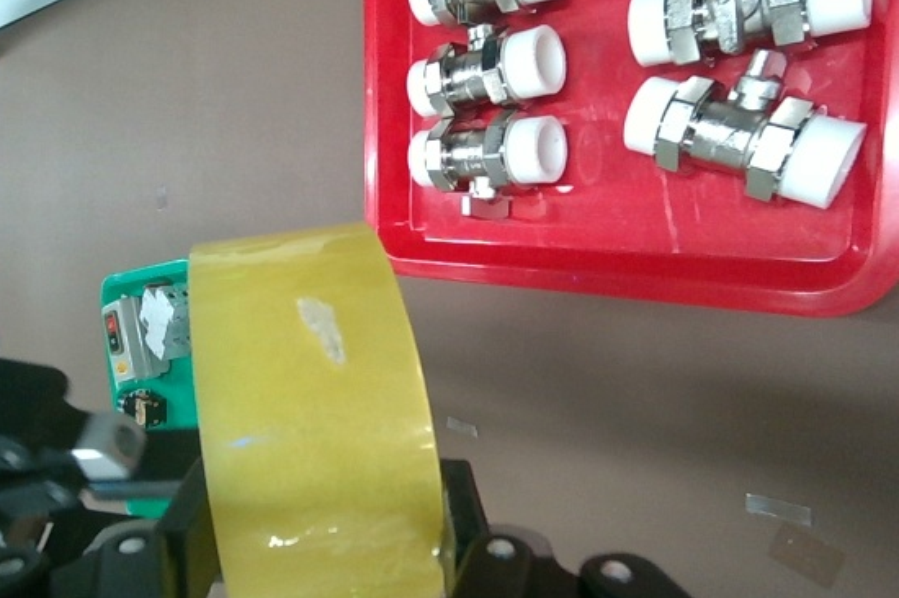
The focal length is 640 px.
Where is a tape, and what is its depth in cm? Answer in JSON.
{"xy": [319, 432], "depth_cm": 12.9}
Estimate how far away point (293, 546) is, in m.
0.127
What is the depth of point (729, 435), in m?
0.356
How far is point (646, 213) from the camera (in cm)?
37.2
